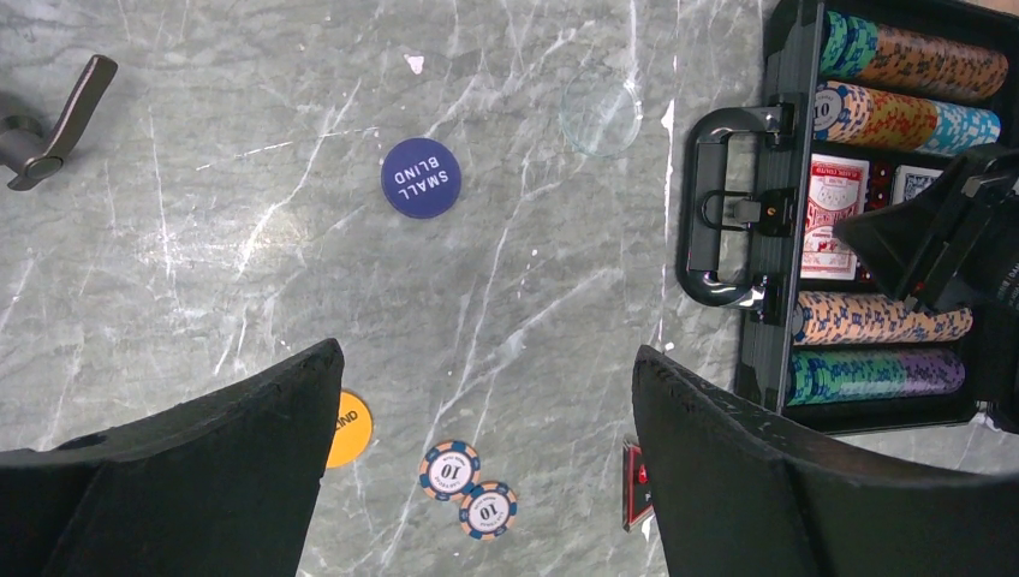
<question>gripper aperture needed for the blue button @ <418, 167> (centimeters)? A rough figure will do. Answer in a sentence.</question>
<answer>The real width of the blue button @ <418, 167> is roughly 5 centimeters.</answer>
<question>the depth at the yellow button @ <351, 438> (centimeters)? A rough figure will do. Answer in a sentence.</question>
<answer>The yellow button @ <351, 438> appears at a camera distance of 32 centimeters.</answer>
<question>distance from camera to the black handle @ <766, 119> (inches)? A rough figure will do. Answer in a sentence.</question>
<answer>Looking through the camera, the black handle @ <766, 119> is about 14 inches away.</answer>
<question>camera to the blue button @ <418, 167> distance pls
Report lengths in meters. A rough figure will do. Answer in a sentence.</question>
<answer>The distance from the camera to the blue button @ <418, 167> is 0.31 meters.</answer>
